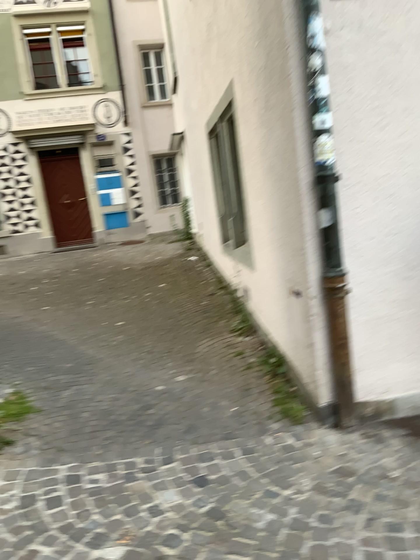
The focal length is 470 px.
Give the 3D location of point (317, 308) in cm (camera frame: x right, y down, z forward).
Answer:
(61, 17, 271)

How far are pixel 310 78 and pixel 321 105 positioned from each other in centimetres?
15

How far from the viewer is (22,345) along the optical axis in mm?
4793

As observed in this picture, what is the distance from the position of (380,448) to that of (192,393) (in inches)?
53.0

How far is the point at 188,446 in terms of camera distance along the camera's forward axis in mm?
2645

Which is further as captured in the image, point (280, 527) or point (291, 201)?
point (291, 201)

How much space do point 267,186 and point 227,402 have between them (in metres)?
1.54

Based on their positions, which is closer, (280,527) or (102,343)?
(280,527)

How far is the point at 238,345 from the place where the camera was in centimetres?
424

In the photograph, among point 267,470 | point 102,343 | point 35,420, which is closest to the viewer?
point 267,470

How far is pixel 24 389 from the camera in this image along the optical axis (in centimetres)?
360

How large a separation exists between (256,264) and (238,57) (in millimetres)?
1738

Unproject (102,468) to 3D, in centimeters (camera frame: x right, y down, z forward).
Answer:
(-57, 100, 247)

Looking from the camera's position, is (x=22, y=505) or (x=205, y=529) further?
(x=22, y=505)

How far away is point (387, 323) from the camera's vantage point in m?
2.77

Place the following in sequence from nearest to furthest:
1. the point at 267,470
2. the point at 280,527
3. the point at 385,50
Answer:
1. the point at 280,527
2. the point at 267,470
3. the point at 385,50

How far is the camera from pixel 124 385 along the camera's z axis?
11.8 feet

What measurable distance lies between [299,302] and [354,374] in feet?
1.78

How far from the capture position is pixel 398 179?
2662mm

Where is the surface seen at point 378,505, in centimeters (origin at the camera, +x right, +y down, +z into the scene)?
(74, 100, 206)

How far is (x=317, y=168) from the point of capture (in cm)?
252

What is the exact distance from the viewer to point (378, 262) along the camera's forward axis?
272 cm

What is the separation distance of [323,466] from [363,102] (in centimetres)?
195
